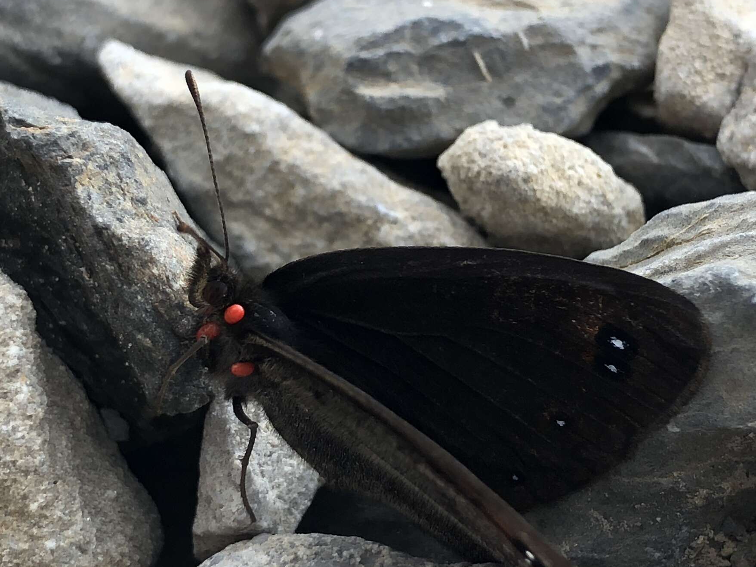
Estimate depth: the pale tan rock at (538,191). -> It's 2.5 inches away.
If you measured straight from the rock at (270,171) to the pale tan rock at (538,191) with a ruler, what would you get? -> Straight line: 0.6 inches.
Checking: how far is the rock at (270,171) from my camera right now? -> 2.6 inches, roughly.
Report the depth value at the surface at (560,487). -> 1.9 inches or so.
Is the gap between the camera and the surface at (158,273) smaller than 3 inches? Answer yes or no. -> yes
